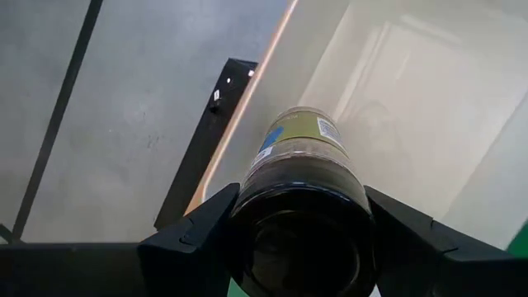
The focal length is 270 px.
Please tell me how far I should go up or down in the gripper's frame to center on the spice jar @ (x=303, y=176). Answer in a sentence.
In the gripper frame, the spice jar's up/down displacement from the approach line is 24 millimetres up.
